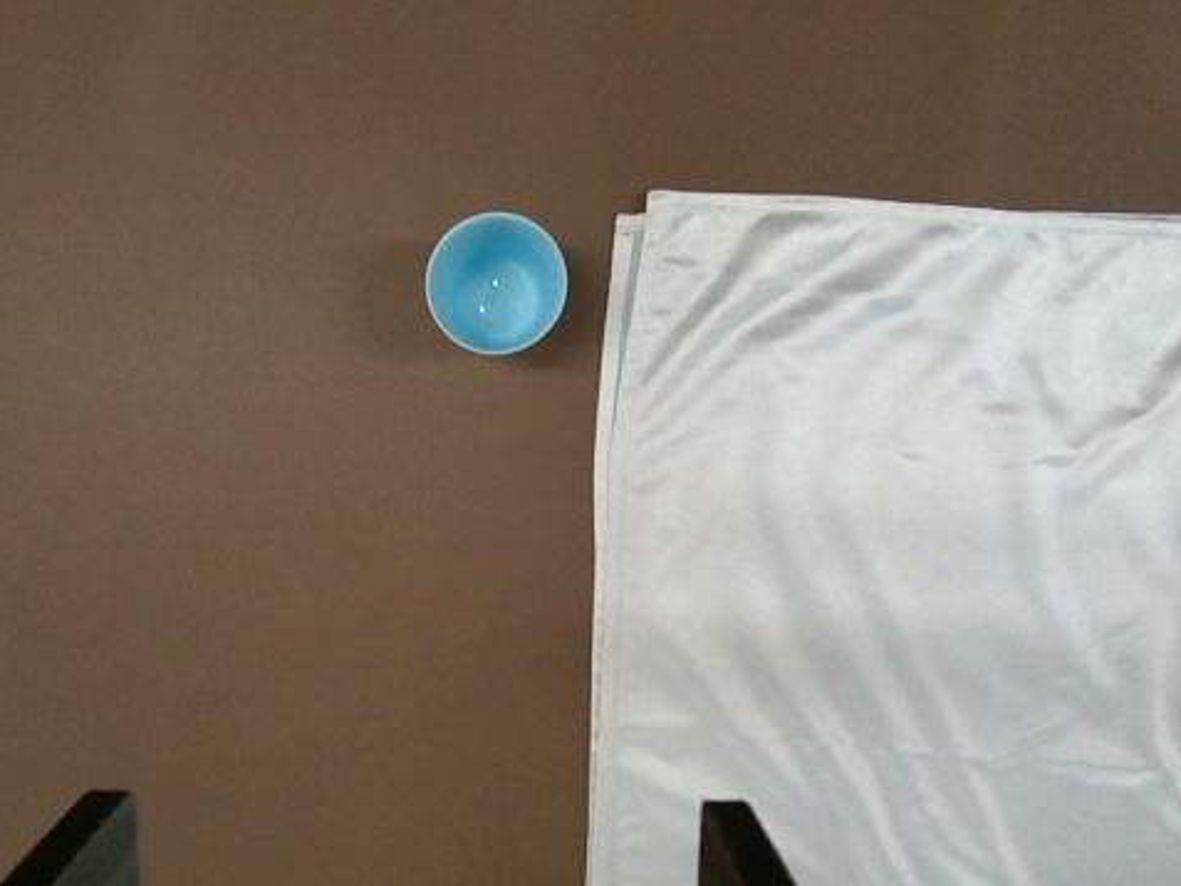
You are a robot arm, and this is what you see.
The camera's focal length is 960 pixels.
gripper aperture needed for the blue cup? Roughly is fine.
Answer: 80 millimetres
